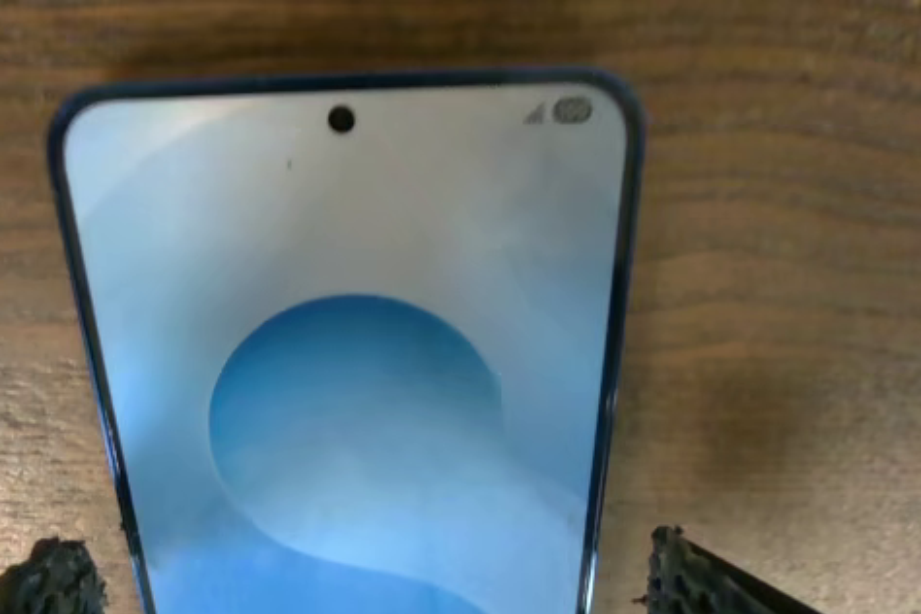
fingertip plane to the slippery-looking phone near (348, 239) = 0.01 meters
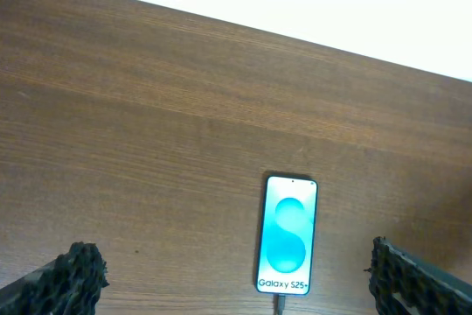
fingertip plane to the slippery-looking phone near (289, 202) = 0.26 meters
